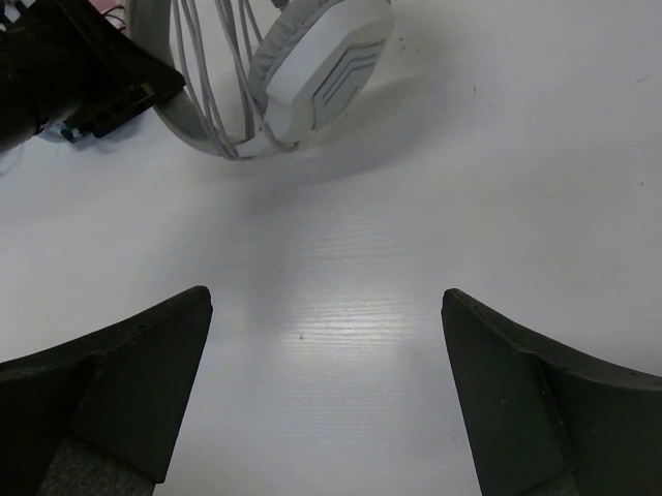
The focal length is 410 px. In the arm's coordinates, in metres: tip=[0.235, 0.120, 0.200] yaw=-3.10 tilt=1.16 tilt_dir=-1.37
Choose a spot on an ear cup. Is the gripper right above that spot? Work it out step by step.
Ear cup: pixel (276, 38)
Going straight down, the gripper lands at: (415, 328)
Error right in the image ≈ -0.052 m
Error up in the image ≈ 0.168 m
Image right, in the arm's axes = (cos(yaw), sin(yaw)) = (cos(-3.10), sin(-3.10)) = (-0.999, -0.042)
Image up, in the arm's axes = (-sin(yaw), cos(yaw)) = (0.042, -0.999)
Move = error right × image right + error up × image up = -0.052 × (-0.999, -0.042) + 0.168 × (0.042, -0.999) = (0.059, -0.166) m
New position = tip + move = (0.235, 0.120) + (0.059, -0.166) = (0.294, -0.046) m
Distance to move = √(0.059² + (-0.166)²) = 0.176 m
Lined up (within 0.02 m)? 0.176 ≥ 0.02, so no
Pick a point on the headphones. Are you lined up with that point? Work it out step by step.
Headphones: pixel (318, 56)
Going straight down, the gripper lands at: (415, 328)
Error right in the image ≈ -0.029 m
Error up in the image ≈ 0.157 m
Image right, in the arm's axes = (cos(yaw), sin(yaw)) = (cos(-3.10), sin(-3.10)) = (-0.999, -0.042)
Image up, in the arm's axes = (-sin(yaw), cos(yaw)) = (0.042, -0.999)
Move = error right × image right + error up × image up = -0.029 × (-0.999, -0.042) + 0.157 × (0.042, -0.999) = (0.036, -0.156) m
New position = tip + move = (0.235, 0.120) + (0.036, -0.156) = (0.271, -0.036) m
Distance to move = √(0.036² + (-0.156)²) = 0.160 m
Lined up (within 0.02 m)? 0.160 ≥ 0.02, so no
